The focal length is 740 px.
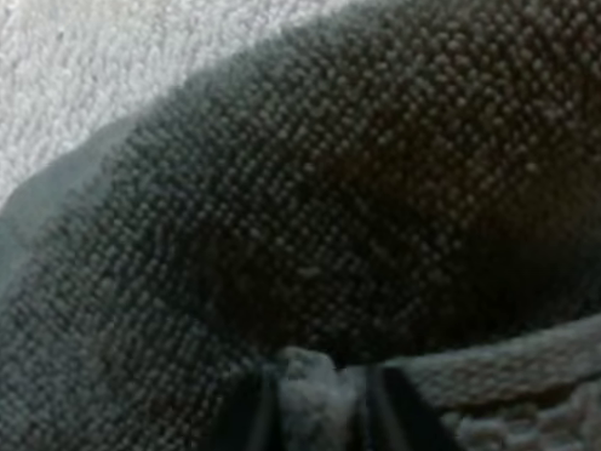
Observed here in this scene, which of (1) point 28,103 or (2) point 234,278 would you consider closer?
(2) point 234,278

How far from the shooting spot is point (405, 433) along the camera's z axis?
8.5cm

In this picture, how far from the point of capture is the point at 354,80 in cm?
10.6

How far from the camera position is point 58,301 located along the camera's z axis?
11.1 centimetres

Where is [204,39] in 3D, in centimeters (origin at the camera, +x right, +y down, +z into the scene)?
(-1.9, -3.8, 14.9)

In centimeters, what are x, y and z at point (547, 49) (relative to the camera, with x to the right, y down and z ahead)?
(3.5, -2.5, 10.7)

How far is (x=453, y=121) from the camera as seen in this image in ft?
0.353

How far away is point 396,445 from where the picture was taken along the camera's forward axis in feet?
0.273

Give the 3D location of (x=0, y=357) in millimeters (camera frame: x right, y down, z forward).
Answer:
(-46, 20, 112)

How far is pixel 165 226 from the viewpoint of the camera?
10.8 cm

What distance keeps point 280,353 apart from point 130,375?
23 millimetres

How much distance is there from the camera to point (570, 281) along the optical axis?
0.119 m

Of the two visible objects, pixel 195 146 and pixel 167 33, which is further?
pixel 167 33

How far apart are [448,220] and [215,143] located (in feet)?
0.119

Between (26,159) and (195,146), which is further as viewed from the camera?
(26,159)

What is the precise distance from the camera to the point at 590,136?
0.111 metres

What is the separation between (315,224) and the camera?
0.357 ft

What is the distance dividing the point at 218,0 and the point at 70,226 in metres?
0.063

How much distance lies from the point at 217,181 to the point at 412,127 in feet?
0.096

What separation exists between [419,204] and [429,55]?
0.84 inches
